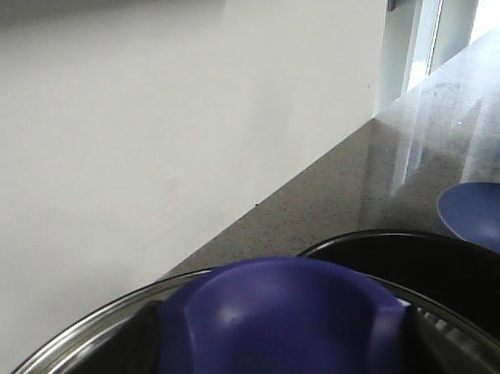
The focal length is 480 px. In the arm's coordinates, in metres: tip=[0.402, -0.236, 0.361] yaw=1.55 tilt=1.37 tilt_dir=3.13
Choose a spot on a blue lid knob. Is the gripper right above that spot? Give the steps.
Blue lid knob: pixel (277, 362)
Where the gripper would land: (280, 337)
Offset right in the picture ≈ -0.001 m
Offset up in the picture ≈ -0.016 m
Picture right, in the arm's axes = (cos(yaw), sin(yaw)) = (cos(1.55), sin(1.55)) = (0.021, 1.000)
Picture up, in the arm's axes = (-sin(yaw), cos(yaw)) = (-1.000, 0.021)
Move = offset right × picture right + offset up × picture up = -0.001 × (0.021, 1.000) + (-0.016) × (-1.000, 0.021) = (0.016, -0.001) m
Target = tip + move = (0.402, -0.236) + (0.016, -0.001) = (0.418, -0.237) m
Length of the move = √(0.016² + (-0.001)²) = 0.016 m
Lined up (within 0.02 m)? 0.016 < 0.02, so yes
